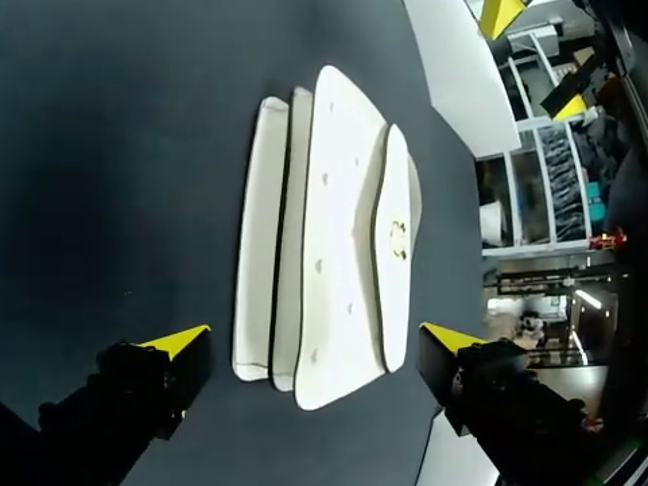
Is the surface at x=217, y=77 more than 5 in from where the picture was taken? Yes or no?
Yes
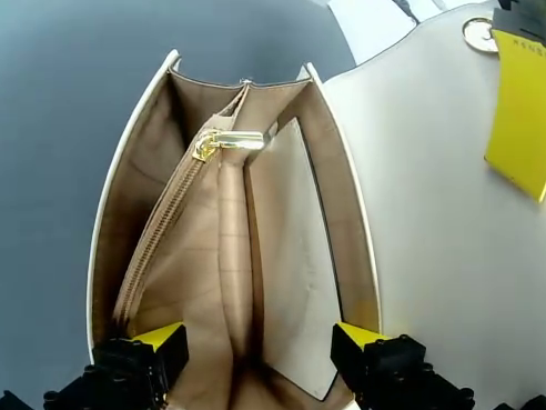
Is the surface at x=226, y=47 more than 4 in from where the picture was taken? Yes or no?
Yes
